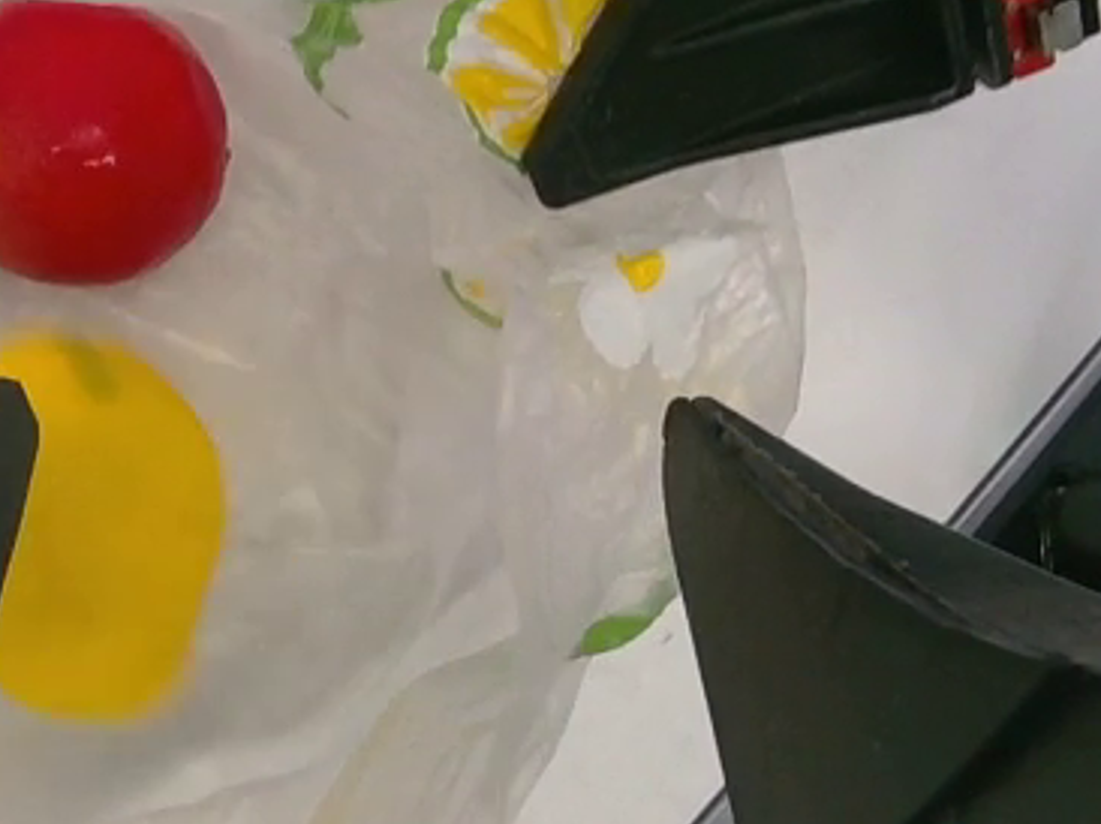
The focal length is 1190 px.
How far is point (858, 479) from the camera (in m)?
0.462
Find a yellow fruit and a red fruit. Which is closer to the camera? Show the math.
Yellow fruit: at (103, 524), depth ≈ 32.3 cm
Red fruit: at (73, 139), depth ≈ 27.9 cm
Comparison: 27.9 < 32.3
Closer to the camera: red fruit
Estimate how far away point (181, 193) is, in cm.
29.9
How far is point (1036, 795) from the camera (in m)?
0.064
